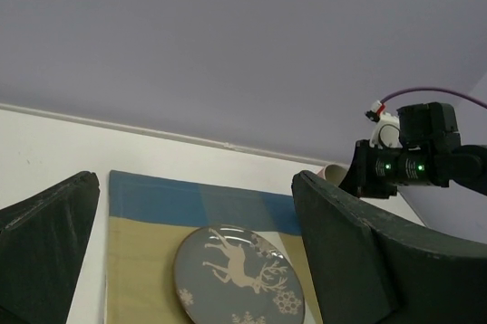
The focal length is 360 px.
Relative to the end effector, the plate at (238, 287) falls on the right.
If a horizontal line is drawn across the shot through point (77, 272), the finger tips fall above it.
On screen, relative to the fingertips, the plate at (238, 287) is lower.
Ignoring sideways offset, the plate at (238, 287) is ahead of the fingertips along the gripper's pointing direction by 3.2 inches.
